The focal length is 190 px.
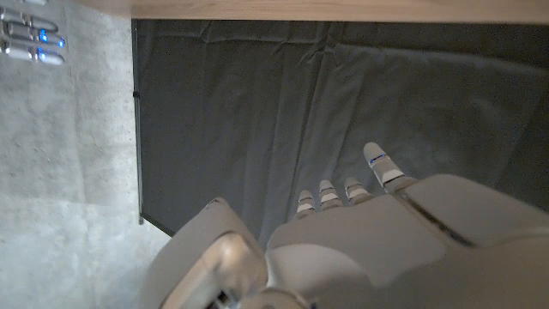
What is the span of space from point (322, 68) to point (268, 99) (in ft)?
0.521

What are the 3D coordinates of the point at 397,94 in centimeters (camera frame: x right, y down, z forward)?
(27.2, -14.0, 42.2)

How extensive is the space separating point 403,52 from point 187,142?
69.1 centimetres

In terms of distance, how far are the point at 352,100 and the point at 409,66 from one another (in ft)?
0.408

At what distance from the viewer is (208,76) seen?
0.621 m

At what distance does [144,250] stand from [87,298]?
0.962ft

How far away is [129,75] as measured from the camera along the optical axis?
0.838m

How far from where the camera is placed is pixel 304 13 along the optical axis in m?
0.443

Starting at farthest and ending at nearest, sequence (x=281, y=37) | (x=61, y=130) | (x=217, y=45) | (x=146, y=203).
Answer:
(x=146, y=203), (x=61, y=130), (x=217, y=45), (x=281, y=37)

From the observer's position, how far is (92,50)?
0.714 m

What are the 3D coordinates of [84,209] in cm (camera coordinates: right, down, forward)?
(-85.7, 19.1, 85.5)

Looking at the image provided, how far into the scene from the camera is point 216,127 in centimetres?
63.6

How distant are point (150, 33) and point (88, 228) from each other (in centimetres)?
85.4

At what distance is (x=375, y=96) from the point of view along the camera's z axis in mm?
439

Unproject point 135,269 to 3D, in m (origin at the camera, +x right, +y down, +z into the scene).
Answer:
(-0.860, 0.598, 1.175)

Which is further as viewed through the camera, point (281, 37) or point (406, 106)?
point (281, 37)

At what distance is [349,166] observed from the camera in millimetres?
480

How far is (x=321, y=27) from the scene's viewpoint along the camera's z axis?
46.3 cm

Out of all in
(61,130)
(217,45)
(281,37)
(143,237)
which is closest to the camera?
(281,37)

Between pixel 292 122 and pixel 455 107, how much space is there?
34.9cm

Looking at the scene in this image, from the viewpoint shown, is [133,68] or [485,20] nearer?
[485,20]

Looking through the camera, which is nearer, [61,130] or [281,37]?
[281,37]

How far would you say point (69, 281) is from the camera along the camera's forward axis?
0.893m
